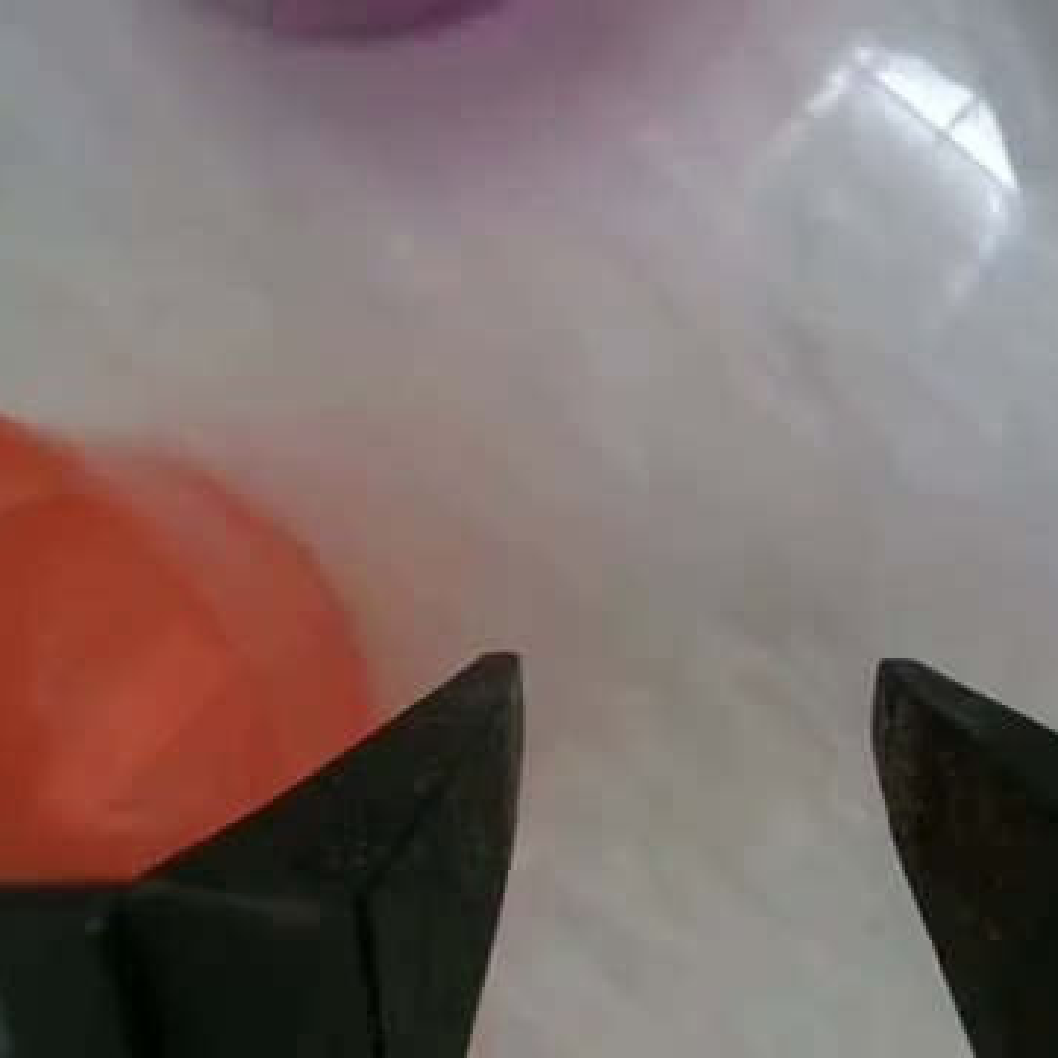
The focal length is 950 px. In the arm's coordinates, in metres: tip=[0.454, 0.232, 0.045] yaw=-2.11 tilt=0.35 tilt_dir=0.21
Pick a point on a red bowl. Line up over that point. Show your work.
Red bowl: pixel (19, 648)
Going straight down, the gripper lands at: (743, 617)
Error right in the image ~ -0.136 m
Error up in the image ~ -0.010 m
Image right, in the arm's axes = (cos(yaw), sin(yaw)) = (cos(-2.11), sin(-2.11)) = (-0.513, -0.858)
Image up, in the arm's axes = (-sin(yaw), cos(yaw)) = (0.858, -0.513)
Move = error right * image right + error up * image up = -0.136 * (-0.513, -0.858) + (-0.010) * (0.858, -0.513) = (0.061, 0.122) m
New position = tip + move = (0.454, 0.232) + (0.061, 0.122) = (0.515, 0.354) m
Length of the move = sqrt(0.061**2 + 0.122**2) = 0.136 m
Lined up to begin with (within 0.02 m)? 0.136 >= 0.02, so no
